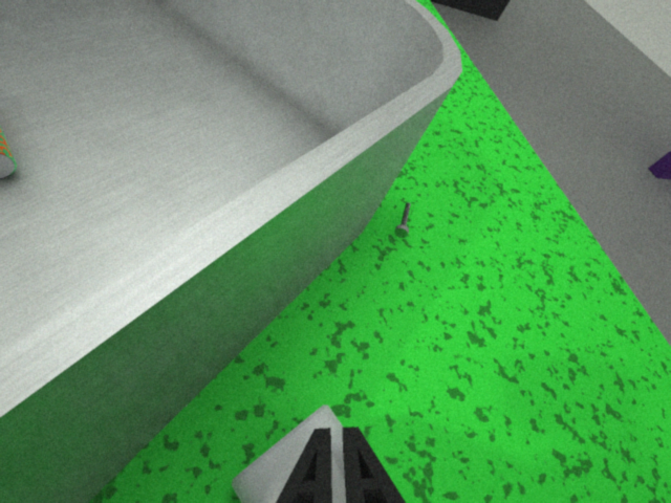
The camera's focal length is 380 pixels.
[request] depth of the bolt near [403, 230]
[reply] roughly 19.6 cm
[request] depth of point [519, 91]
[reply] roughly 228.9 cm
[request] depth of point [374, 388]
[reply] roughly 14.9 cm
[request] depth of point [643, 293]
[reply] roughly 151.7 cm
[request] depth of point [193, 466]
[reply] roughly 11.7 cm
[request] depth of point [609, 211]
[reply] roughly 181.1 cm
